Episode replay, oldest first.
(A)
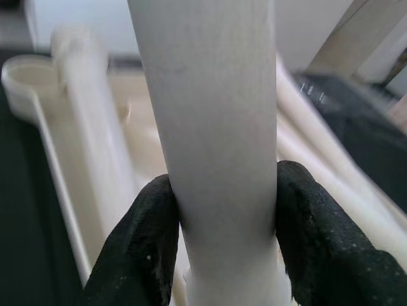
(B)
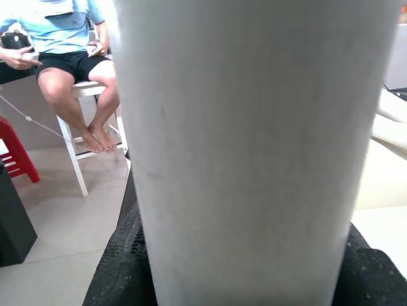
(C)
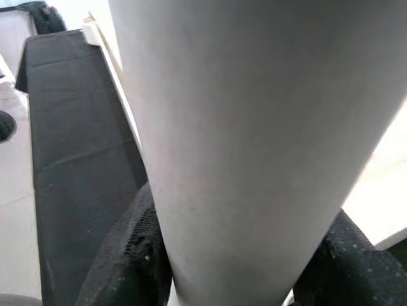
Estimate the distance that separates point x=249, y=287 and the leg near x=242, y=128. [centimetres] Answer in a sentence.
The direct distance between point x=249, y=287 and the leg near x=242, y=128 works out to 3.7 cm.
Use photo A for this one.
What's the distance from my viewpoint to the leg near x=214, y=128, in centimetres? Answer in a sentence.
Looking through the camera, the leg near x=214, y=128 is about 6.5 cm away.
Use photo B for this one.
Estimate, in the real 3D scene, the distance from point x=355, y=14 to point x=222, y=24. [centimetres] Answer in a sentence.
Going straight from point x=355, y=14 to point x=222, y=24 covers 2.0 cm.
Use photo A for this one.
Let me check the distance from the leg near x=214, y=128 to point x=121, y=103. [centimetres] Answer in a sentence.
Point x=121, y=103 lies at a distance from the leg near x=214, y=128 of about 21.6 cm.
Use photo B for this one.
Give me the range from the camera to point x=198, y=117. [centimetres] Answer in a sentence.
The z-distance from the camera to point x=198, y=117 is 4.5 cm.
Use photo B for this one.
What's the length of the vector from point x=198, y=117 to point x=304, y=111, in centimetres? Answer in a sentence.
Point x=304, y=111 lies at a distance from point x=198, y=117 of about 1.8 cm.
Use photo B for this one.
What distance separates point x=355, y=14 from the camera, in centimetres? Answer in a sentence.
The camera sees point x=355, y=14 at a depth of 3.9 cm.
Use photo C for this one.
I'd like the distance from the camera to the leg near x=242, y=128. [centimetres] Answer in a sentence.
The range from the camera to the leg near x=242, y=128 is 4.1 cm.
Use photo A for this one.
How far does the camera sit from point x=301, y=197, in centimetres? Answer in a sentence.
The depth at point x=301, y=197 is 6.9 cm.
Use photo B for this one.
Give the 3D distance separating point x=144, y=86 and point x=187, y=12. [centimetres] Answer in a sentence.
As the crow flies, point x=144, y=86 to point x=187, y=12 is 1.4 cm.
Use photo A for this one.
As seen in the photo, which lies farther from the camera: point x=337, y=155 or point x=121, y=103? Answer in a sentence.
Ranking point x=337, y=155 and point x=121, y=103 by depth, the farther comes out as point x=337, y=155.
